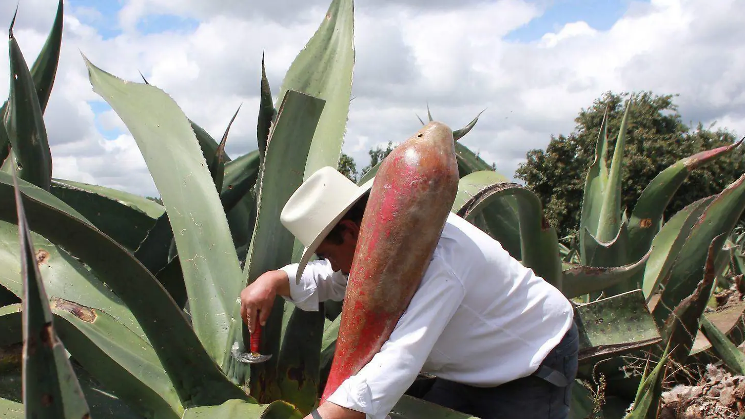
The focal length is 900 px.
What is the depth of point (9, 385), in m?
2.61
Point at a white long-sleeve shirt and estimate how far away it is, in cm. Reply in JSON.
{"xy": [449, 322], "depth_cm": 240.4}
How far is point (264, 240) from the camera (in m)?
2.53
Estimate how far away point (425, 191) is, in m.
2.10
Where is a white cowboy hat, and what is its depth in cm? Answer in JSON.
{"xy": [319, 208], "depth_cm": 234.4}
